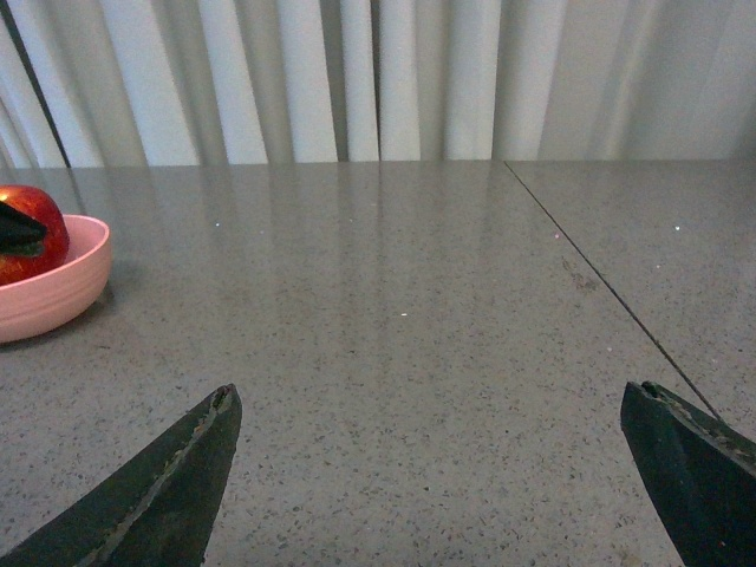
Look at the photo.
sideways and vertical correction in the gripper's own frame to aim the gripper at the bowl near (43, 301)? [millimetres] 220 mm left; 84 mm down
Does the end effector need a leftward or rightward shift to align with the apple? left
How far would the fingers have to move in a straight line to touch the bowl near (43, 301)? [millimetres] around 293 mm
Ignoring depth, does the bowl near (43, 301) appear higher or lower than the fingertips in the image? higher
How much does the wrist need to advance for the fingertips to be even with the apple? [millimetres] around 234 mm
